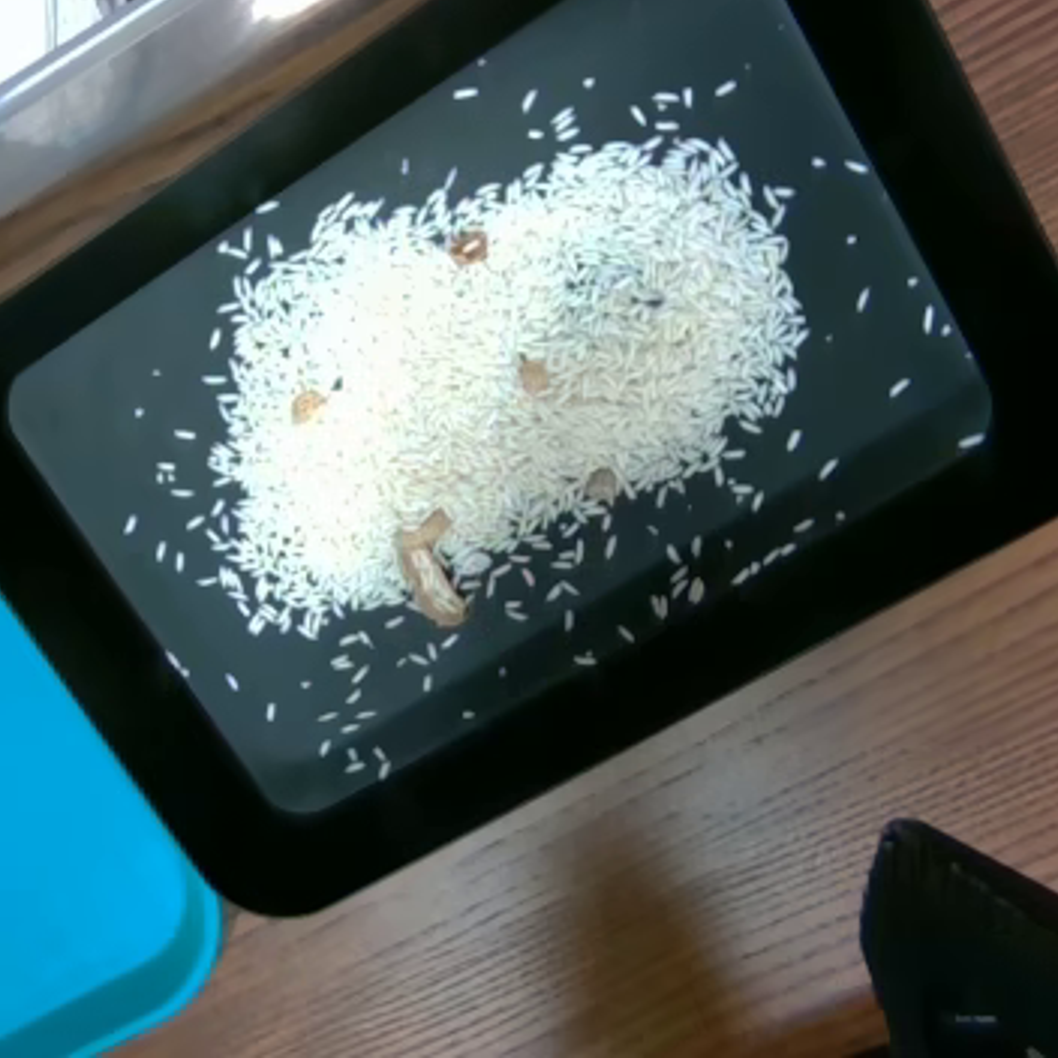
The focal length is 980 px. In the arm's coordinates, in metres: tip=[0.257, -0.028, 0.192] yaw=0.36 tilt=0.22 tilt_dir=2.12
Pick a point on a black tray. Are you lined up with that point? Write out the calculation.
Black tray: pixel (975, 452)
Spot straight below the gripper: (427, 487)
Offset right in the image: about 0.157 m
Offset up in the image: about 0.012 m
Image right, in the arm's axes = (cos(yaw), sin(yaw)) = (cos(0.36), sin(0.36)) = (0.936, 0.352)
Image up, in the arm's axes = (-sin(yaw), cos(yaw)) = (-0.352, 0.936)
Move = offset right * image right + offset up * image up = 0.157 * (0.936, 0.352) + 0.012 * (-0.352, 0.936) = (0.143, 0.066) m
New position = tip + move = (0.257, -0.028) + (0.143, 0.066) = (0.400, 0.038) m
Distance to move = sqrt(0.143^2 + 0.066^2) = 0.157 m
Lined up (within 0.02 m)? 0.157 >= 0.02, so no
